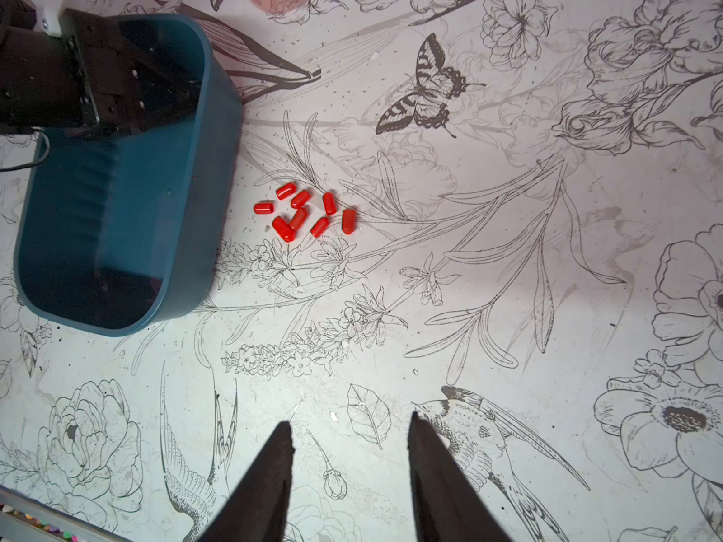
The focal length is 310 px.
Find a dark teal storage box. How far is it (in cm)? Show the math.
Pixel: (126, 200)
Edges: (50, 156), (228, 192)
Span in the image = sqrt((228 - 50)^2 + (192 - 156)^2) = 182 px
Physical span ≈ 17.2 cm
Distance from the camera = focal length * physical span / span in the image = 310 * 17.2 / 182 = 29.3 cm
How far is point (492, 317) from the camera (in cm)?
23.1
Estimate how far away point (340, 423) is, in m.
0.251
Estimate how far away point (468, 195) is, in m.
0.243
